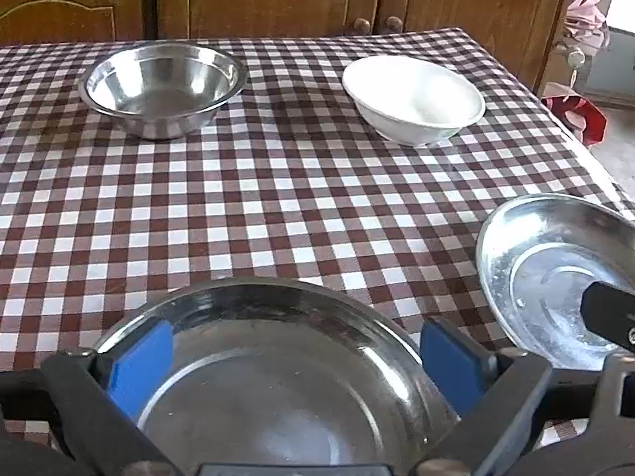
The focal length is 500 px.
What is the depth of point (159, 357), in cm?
12.8
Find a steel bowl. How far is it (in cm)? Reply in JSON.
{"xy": [160, 88], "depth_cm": 51.2}
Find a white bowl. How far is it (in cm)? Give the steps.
Position in the image: (418, 103)
Endpoints: (343, 80), (475, 121)
Size in the image = √((475 - 343)² + (121 - 80)²) = 138 px
Real size ≈ 14.3 cm
Depth = focal length × real size / size in the image = 500 × 14.3 / 138 = 51.8 cm
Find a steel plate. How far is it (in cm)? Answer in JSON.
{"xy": [287, 373], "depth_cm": 29.1}
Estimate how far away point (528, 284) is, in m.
0.36
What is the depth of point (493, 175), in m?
0.47
